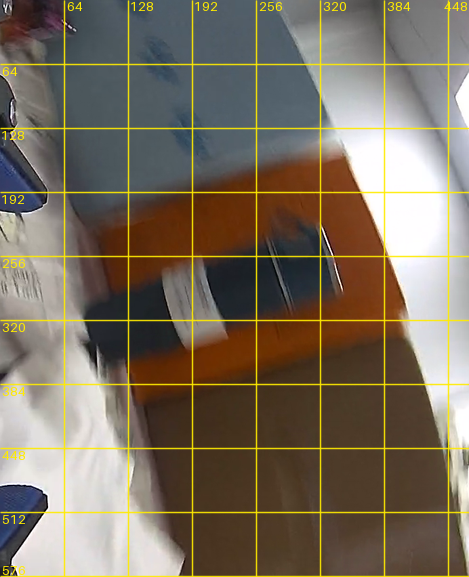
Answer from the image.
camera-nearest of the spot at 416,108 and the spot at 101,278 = spot at 101,278
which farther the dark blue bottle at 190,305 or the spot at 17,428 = dark blue bottle at 190,305
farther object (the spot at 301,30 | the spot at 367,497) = spot at 301,30
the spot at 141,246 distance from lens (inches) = 21
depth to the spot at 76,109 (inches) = 19
